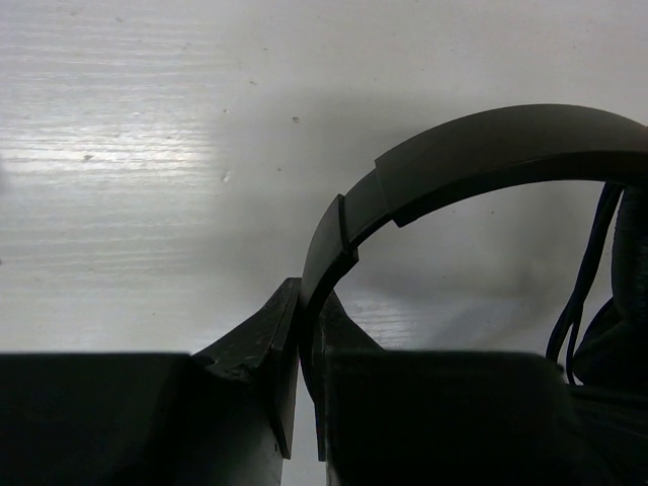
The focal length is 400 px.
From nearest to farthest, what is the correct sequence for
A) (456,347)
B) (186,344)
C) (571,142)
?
1. (571,142)
2. (186,344)
3. (456,347)

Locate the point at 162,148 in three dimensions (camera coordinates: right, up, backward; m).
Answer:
(-0.069, 0.042, -0.168)

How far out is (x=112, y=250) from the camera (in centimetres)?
17.3

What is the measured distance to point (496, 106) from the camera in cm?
19.3

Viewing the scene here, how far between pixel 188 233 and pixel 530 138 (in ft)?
0.466

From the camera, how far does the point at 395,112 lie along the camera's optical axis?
0.605 ft

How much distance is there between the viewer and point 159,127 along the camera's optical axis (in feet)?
0.545

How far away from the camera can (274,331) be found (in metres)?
0.092

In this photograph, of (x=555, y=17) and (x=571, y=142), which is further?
(x=555, y=17)

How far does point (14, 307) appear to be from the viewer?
17.0 centimetres

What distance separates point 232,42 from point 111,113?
0.058 m

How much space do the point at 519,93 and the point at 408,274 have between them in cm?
10.5

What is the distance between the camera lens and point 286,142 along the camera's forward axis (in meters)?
0.178

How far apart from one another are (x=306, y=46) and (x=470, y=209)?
0.111 m

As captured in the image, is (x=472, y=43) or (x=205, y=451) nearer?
(x=205, y=451)

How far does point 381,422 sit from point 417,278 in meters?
0.178

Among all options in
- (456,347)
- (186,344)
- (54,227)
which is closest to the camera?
(54,227)

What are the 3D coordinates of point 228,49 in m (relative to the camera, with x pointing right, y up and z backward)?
(-0.040, 0.082, -0.165)

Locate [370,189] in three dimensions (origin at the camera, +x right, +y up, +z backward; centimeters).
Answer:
(1.1, 1.4, -9.8)

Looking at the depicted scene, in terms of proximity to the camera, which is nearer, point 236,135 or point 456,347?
point 236,135

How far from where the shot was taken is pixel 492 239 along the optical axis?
0.208 metres

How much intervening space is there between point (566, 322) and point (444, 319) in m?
0.074

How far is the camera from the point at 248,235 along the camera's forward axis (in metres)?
0.183
